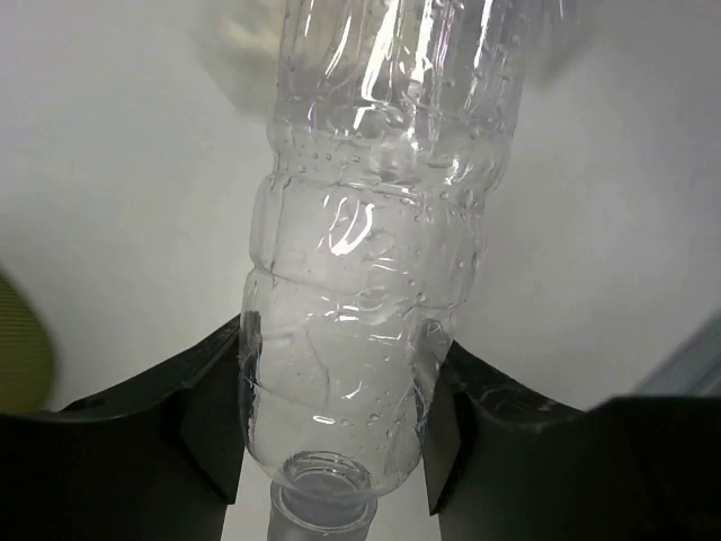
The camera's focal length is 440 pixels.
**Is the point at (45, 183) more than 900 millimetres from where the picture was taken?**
No

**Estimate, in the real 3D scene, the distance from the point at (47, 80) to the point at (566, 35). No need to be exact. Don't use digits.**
Four hundred seventy-five millimetres

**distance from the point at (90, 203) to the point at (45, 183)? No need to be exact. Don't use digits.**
Fifty-one millimetres

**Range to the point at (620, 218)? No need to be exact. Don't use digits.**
Three hundred fifty-three millimetres

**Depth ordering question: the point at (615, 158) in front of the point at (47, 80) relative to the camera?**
Yes

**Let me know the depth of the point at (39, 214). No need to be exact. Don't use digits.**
Four hundred four millimetres

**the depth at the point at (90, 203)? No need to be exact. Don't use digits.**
Four hundred millimetres

